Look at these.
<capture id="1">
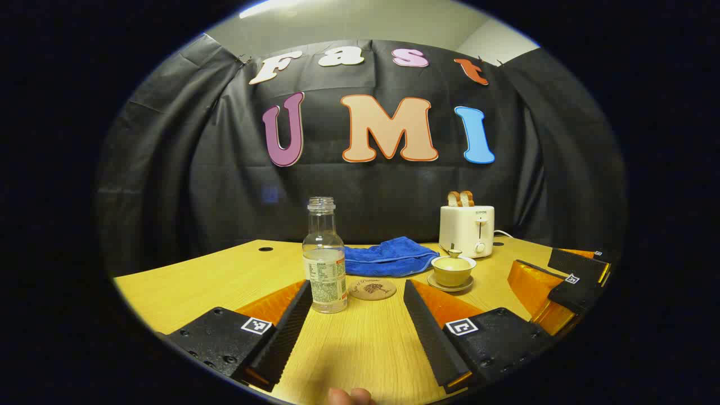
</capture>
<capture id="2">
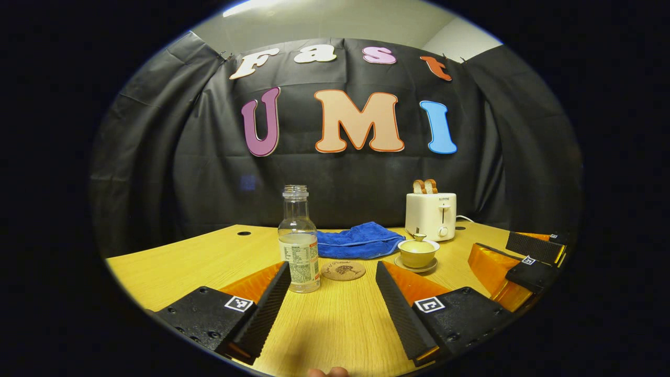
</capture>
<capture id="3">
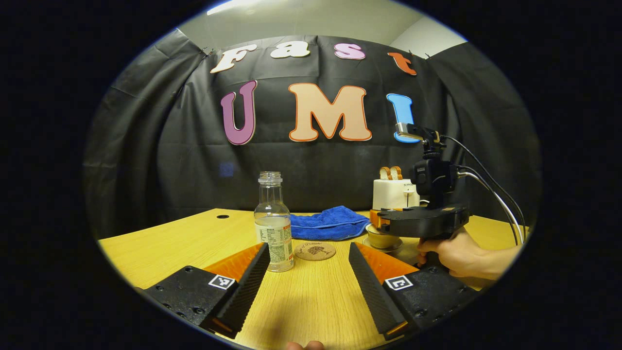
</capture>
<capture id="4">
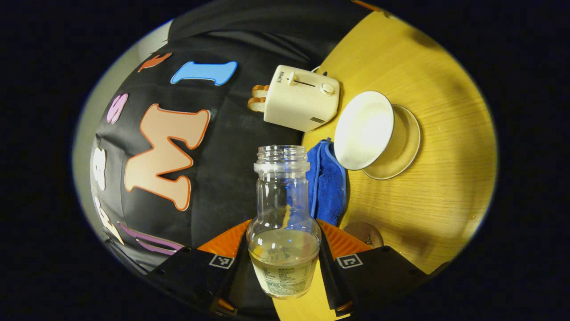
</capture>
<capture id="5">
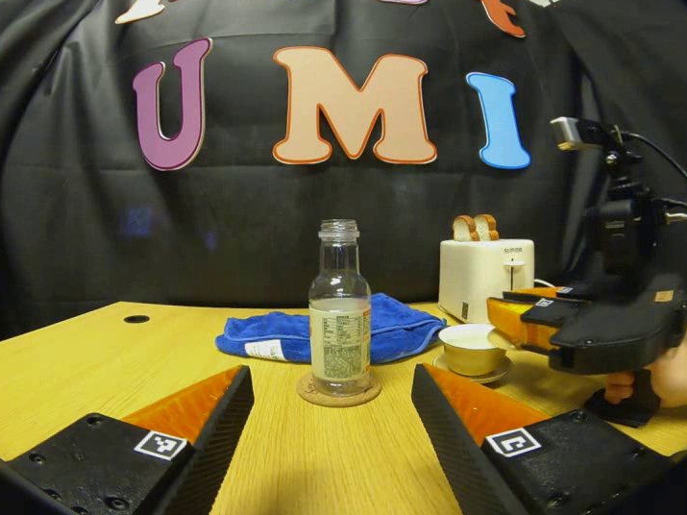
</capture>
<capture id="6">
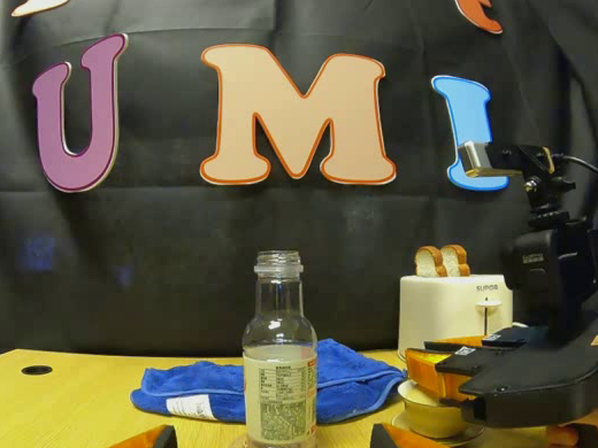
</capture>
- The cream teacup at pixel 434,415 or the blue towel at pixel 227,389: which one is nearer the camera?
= cream teacup
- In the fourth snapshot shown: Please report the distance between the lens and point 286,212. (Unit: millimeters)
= 94
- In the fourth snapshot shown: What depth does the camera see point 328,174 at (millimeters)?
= 242
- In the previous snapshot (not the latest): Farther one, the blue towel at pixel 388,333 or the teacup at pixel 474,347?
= blue towel
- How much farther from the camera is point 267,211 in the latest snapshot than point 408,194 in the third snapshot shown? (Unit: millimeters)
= 224
